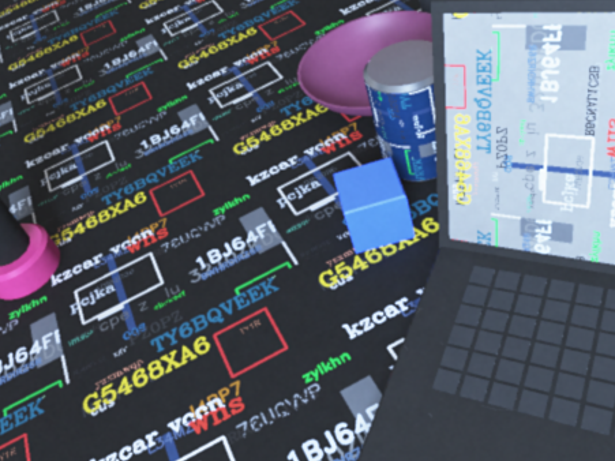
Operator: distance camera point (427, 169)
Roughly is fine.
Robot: around 25 inches
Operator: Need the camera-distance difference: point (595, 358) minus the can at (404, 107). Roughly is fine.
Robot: around -4 inches
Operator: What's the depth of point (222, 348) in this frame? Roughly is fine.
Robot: around 23 inches
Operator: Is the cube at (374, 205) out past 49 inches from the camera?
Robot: nope
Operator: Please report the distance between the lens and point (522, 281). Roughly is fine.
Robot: around 21 inches
